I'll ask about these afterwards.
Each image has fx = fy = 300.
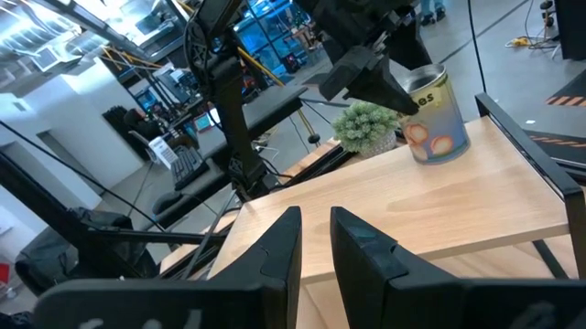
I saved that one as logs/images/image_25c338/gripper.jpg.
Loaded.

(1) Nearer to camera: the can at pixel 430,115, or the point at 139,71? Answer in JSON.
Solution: {"value": "can at pixel 430,115"}
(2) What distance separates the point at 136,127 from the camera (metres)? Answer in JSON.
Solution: {"value_m": 4.70}
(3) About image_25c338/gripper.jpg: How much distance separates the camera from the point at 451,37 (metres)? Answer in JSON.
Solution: {"value_m": 3.57}
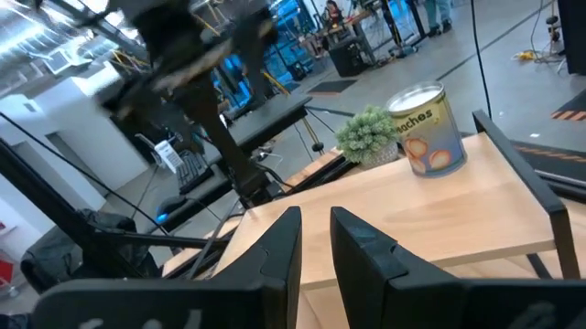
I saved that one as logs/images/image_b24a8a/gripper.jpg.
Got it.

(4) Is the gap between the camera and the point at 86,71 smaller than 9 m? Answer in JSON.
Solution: {"value": true}
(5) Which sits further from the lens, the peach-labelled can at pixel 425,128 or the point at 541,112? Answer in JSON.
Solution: {"value": "point at 541,112"}
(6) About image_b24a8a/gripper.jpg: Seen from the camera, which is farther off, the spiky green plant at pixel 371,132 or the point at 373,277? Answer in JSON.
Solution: {"value": "spiky green plant at pixel 371,132"}
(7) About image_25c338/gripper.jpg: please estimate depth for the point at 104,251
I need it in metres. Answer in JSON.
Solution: {"value_m": 0.64}
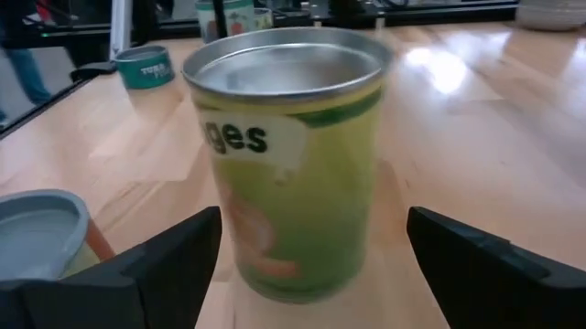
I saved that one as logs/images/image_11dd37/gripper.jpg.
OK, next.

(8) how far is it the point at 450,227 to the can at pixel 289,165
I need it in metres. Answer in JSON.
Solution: {"value_m": 0.05}
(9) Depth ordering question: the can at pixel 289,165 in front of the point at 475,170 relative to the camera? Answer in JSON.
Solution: {"value": true}
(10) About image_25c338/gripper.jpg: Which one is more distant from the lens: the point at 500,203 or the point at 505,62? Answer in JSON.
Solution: {"value": "point at 505,62"}
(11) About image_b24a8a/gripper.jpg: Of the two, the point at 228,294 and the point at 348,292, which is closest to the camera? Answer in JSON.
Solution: {"value": "point at 228,294"}
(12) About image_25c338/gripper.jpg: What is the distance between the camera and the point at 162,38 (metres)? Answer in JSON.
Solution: {"value_m": 4.39}
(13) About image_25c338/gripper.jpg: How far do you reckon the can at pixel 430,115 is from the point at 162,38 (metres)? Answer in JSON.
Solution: {"value_m": 4.93}
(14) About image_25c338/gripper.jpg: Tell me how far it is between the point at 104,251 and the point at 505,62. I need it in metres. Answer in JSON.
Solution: {"value_m": 3.10}
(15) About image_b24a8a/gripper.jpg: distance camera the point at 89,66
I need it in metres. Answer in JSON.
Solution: {"value_m": 4.23}
